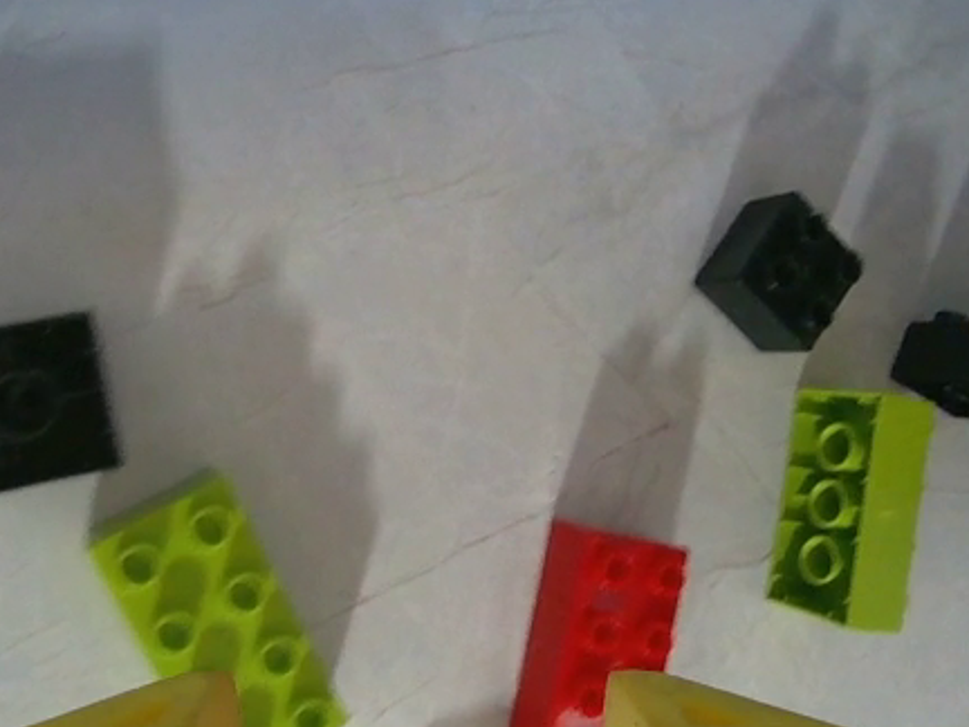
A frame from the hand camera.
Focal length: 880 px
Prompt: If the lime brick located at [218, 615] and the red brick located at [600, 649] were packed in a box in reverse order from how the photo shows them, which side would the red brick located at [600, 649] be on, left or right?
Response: Left

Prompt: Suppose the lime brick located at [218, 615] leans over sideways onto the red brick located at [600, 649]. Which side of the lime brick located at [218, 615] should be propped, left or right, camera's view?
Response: Right

